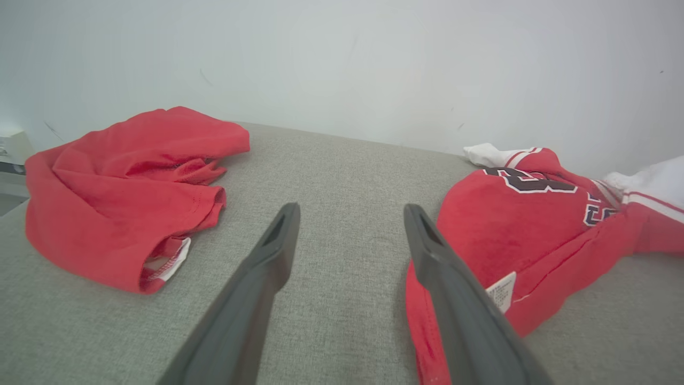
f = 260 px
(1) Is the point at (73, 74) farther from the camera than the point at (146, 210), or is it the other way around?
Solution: the point at (73, 74)
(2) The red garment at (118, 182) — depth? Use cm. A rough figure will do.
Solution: roughly 21 centimeters
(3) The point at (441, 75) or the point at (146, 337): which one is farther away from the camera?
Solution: the point at (441, 75)
